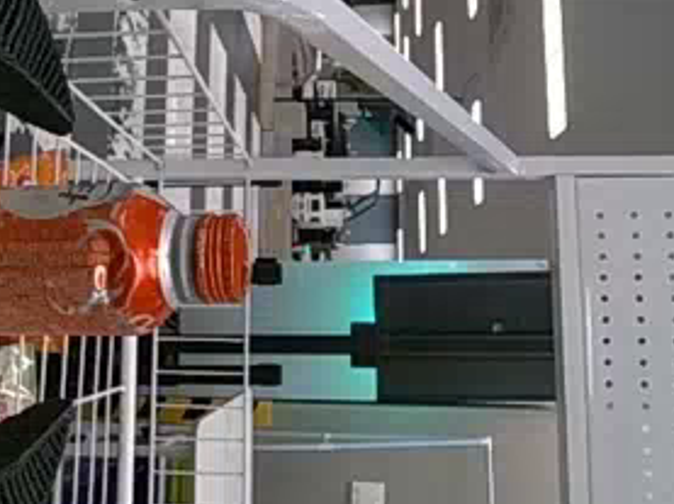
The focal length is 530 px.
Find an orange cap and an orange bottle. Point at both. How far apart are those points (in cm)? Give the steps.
Orange cap: pixel (222, 242), depth ≈ 21.0 cm
Orange bottle: pixel (71, 261), depth ≈ 19.8 cm
Offset in the image plane ≈ 5.6 cm
Depth offset = 21.0 − 19.8 = 1.2 cm
Straight-line distance = √(offset in the image plane² + depth offset²) = √(5.6² + 1.2²) = 5.7 cm
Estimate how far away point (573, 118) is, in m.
3.574
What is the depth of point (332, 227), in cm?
845.7
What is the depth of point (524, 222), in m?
4.636
